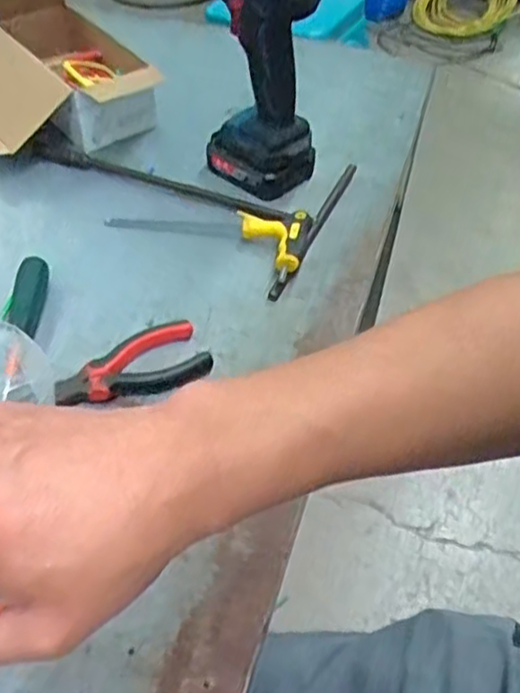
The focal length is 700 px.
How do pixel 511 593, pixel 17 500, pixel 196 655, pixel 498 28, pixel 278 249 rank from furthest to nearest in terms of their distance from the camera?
pixel 498 28, pixel 511 593, pixel 278 249, pixel 196 655, pixel 17 500

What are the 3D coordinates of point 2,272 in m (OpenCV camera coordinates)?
(-0.211, -0.061, 0.575)

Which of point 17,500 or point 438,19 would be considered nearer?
point 17,500

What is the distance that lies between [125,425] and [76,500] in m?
0.039

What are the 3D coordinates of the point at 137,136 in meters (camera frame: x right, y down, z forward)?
(-0.124, -0.213, 0.714)

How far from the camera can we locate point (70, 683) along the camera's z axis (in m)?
0.366

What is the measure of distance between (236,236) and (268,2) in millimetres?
184

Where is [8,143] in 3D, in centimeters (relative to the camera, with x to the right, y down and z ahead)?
(-23.6, -19.0, 65.9)

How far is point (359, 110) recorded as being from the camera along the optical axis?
0.783 meters

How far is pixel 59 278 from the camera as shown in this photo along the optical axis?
22.63 inches

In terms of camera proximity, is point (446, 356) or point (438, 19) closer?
point (446, 356)

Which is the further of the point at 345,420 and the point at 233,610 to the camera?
the point at 233,610

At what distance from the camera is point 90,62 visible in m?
0.767

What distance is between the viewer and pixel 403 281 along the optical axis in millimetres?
1399

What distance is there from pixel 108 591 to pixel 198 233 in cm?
40.4

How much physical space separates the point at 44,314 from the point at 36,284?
2.5 cm

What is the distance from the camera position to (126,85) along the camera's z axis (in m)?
0.695

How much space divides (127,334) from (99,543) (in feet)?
0.992

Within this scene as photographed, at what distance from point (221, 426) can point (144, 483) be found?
38 millimetres

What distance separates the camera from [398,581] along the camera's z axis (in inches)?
42.13

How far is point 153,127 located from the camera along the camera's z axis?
2.331 feet

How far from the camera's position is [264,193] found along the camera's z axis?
652 millimetres

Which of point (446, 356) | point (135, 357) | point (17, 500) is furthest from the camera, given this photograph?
point (135, 357)
